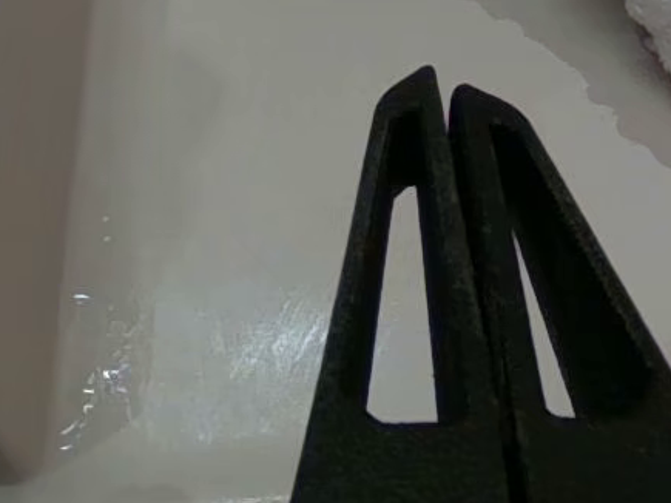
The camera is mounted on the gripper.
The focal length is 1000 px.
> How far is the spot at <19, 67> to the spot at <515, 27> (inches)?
Around 5.2 inches.
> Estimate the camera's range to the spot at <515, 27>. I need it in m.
Roughly 0.271 meters from the viewpoint.
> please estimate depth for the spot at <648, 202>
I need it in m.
The depth is 0.243 meters.
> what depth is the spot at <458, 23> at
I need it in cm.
I'd estimate 27.3 centimeters.
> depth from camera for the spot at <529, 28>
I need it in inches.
Around 10.7 inches.
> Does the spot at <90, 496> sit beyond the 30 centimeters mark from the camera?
no
